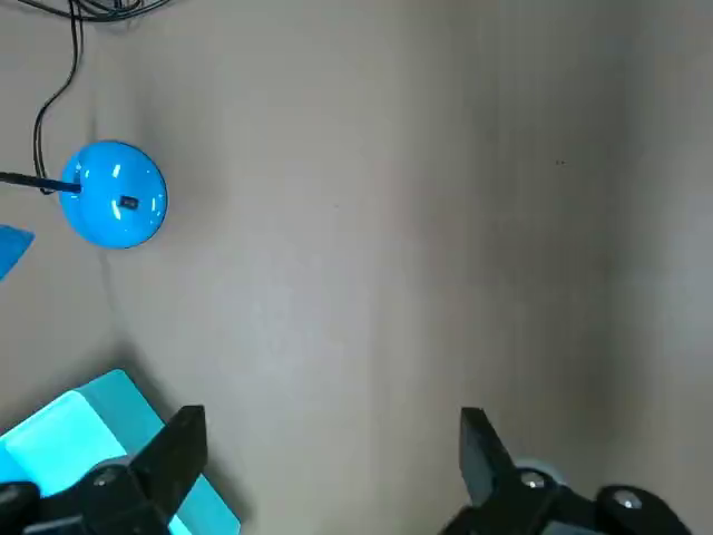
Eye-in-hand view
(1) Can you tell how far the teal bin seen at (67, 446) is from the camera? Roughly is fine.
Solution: 62 cm
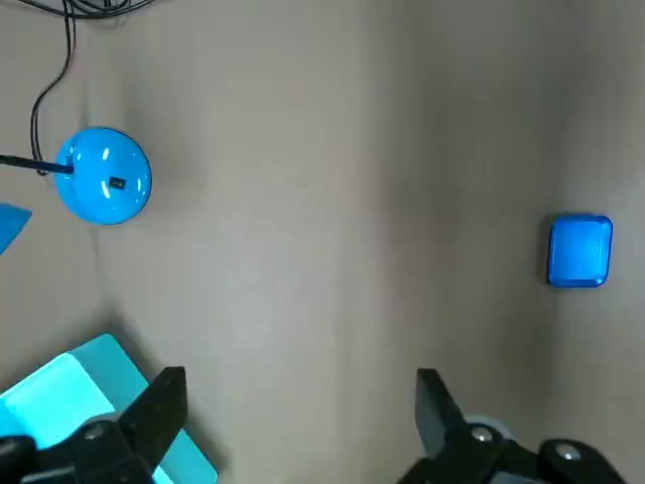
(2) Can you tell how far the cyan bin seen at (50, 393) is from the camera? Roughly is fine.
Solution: 62 cm
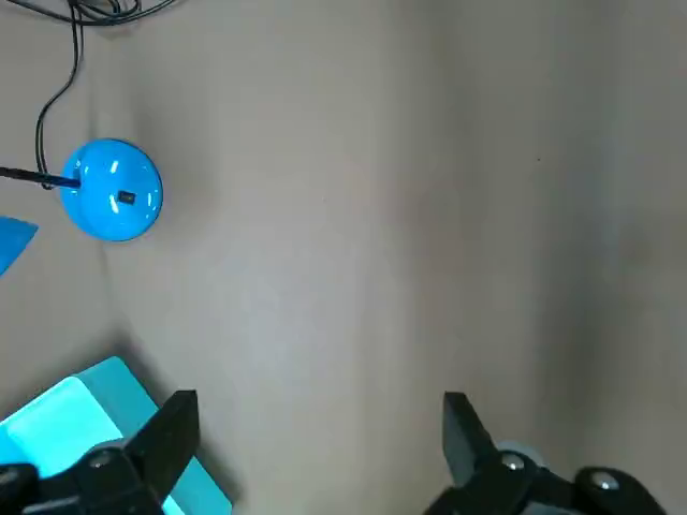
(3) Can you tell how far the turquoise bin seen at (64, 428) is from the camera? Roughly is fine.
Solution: 63 cm
